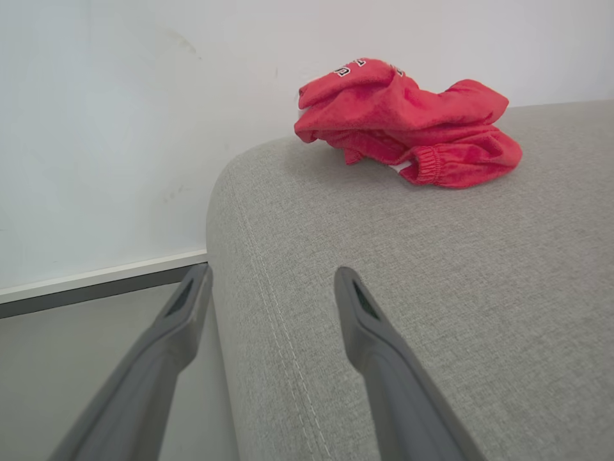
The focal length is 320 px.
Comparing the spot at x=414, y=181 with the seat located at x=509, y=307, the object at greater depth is the spot at x=414, y=181.
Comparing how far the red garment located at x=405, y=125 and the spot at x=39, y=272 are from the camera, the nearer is the red garment located at x=405, y=125.
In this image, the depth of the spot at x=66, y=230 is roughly 49.2 centimetres.
